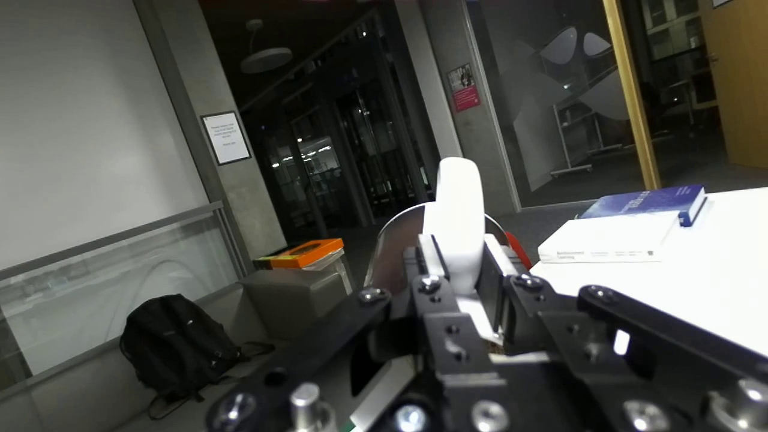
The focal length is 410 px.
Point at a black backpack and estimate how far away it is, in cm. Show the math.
Position in the image: (180, 350)
Opposite edges: (134, 310), (201, 389)
Size in pixels = sqrt((201 - 134)^2 + (389 - 310)^2) = 104 px
Real size: about 43.9 cm
Distance from the camera = focal length * real size / size in pixels = 410 * 43.9 / 104 = 173.1 cm
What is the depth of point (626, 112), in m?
4.092
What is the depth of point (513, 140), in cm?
455.4
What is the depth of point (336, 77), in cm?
557.7
